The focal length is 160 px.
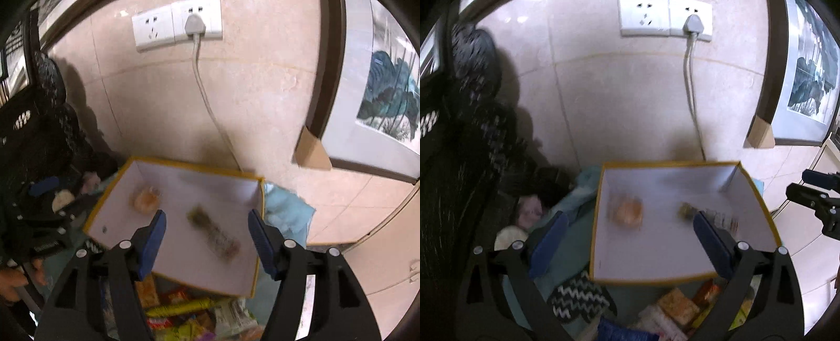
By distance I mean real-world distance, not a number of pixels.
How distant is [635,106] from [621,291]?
0.36 meters

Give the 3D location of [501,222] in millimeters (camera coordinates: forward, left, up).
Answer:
(269, 293, -126)

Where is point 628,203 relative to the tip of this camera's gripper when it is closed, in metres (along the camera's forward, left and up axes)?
(0.219, 0.001, -0.045)

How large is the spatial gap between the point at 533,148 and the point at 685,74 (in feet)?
1.28

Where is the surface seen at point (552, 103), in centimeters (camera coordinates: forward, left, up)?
(28.8, 15.7, 13.1)

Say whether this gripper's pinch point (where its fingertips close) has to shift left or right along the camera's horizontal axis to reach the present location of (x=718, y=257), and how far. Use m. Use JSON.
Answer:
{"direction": "right", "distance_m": 0.049}

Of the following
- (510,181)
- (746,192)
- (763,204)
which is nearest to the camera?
(763,204)

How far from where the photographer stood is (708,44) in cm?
21.2

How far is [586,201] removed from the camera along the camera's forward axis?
349 millimetres

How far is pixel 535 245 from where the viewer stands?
6.7cm

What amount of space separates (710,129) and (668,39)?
23.1 cm

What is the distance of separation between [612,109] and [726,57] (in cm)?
26.8

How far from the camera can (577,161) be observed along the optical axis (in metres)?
0.40

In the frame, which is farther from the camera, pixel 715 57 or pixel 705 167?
pixel 705 167

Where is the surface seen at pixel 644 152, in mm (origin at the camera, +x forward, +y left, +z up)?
(389, -36, 37)

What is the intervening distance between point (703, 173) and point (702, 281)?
0.779 feet

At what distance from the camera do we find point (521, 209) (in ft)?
1.15

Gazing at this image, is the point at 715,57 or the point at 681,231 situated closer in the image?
the point at 715,57

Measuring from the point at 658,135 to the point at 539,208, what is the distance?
35.9 centimetres

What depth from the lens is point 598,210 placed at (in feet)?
0.84

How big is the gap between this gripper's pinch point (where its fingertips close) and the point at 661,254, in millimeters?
223

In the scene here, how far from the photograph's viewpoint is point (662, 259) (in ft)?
0.92

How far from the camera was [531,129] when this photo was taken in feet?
1.06

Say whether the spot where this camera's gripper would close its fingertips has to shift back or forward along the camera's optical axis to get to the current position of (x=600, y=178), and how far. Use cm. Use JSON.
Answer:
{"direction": "forward", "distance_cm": 17.3}

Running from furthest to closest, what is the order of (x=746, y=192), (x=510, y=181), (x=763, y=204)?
1. (x=510, y=181)
2. (x=746, y=192)
3. (x=763, y=204)

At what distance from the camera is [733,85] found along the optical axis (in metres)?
0.27

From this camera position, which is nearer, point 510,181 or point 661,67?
point 661,67
